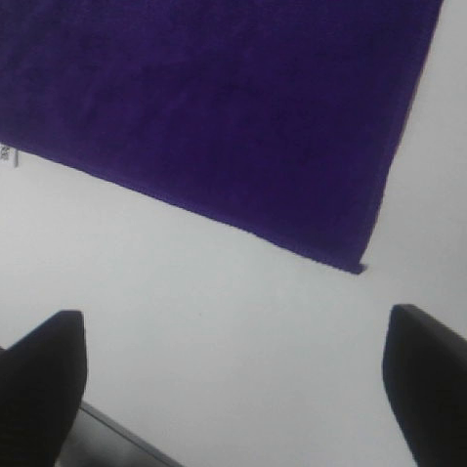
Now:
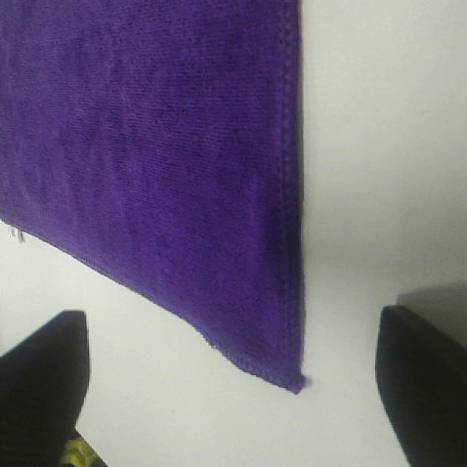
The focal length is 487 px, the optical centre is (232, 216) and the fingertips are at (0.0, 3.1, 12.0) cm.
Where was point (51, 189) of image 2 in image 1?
[103, 117]
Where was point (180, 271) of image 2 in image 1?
[261, 194]
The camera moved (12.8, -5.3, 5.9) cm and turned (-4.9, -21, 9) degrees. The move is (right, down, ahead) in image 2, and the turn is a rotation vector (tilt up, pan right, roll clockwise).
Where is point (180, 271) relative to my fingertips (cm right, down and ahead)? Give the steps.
In image 1: (261, 194)
Lens distortion: small
With the camera's turn undone = (261, 194) rotated by (4.9, 21, -9) degrees = (445, 128)
Parallax in x = 445 - 180 = 265 px
Pixels from centre = 445 - 232 = 213 px
Depth = (focal length × move right - pixels from centre × move ahead) / parallax = (487 × 12.8 - 213 × 5.9) / 265 = (6233.6 - 1256.7) / 265 = 4976.9 / 265 = 18.8 cm
Right of the camera = (x - centre x) × depth / focal length = (180 - 232) × 18.8 / 487 = -2.0 cm
Down from the camera = (y - centre y) × depth / focal length = (271 - 216) × 18.8 / 487 = 2.1 cm
Offset = (right, down, depth) - fingertips = (-2.0, 2.1, 18.8) - (0.0, 3.1, 12.0) = (-2.0, -1.0, 6.8) cm
Is that point where the fingertips would close? no
